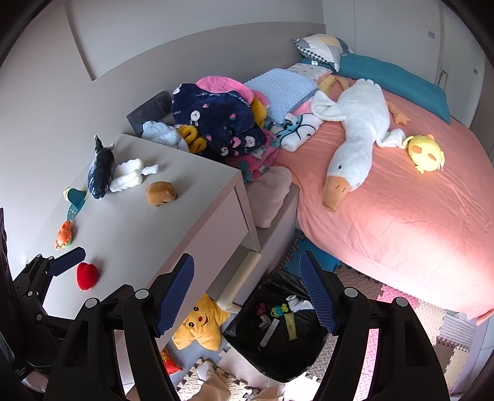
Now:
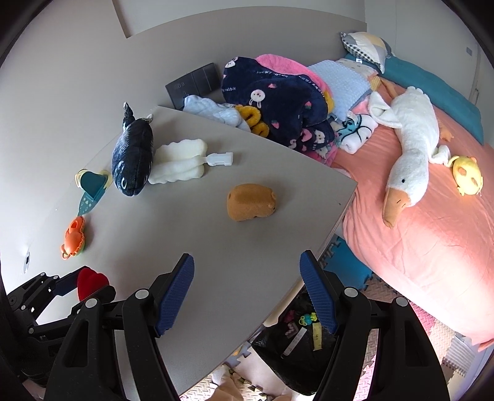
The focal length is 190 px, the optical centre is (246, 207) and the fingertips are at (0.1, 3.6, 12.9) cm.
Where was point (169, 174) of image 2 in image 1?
[121, 183]
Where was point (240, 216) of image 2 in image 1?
[153, 202]
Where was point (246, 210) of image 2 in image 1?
[154, 197]
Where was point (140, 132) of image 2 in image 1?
[104, 157]
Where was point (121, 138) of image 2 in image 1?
[92, 163]
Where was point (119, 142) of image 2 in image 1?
[91, 165]
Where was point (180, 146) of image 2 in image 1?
[127, 165]
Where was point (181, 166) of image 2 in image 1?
[127, 178]
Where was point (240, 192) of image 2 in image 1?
[151, 187]
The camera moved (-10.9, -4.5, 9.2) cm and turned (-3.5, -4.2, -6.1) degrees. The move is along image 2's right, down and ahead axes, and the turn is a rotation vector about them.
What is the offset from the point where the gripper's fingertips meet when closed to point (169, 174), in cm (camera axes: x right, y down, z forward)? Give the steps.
Same point in image 1: (121, 183)
Lens distortion: too large to triangulate
Estimated depth ≈ 21.8 cm
Right of the camera ≈ -9.5 cm
Down from the camera ≈ -4.1 cm
From the fingertips = (right, down, depth) − fingertips = (-9.5, -4.1, 21.8) − (0.1, 3.6, 12.9) = (-9.6, -7.7, 8.9) cm
Would the fingertips close on that exact spot? no
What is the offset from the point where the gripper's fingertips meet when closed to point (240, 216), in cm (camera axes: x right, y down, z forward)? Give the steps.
Same point in image 1: (153, 202)
Lens distortion: too large to triangulate
Estimated depth ≈ 17.3 cm
Right of the camera = (x − centre x) × depth / focal length = (240 − 246) × 17.3 / 190 = -0.5 cm
Down from the camera = (y − centre y) × depth / focal length = (216 − 207) × 17.3 / 190 = 0.8 cm
From the fingertips = (right, down, depth) − fingertips = (-0.5, 0.8, 17.3) − (0.1, 3.6, 12.9) = (-0.6, -2.8, 4.4) cm
Would the fingertips close on that exact spot? no
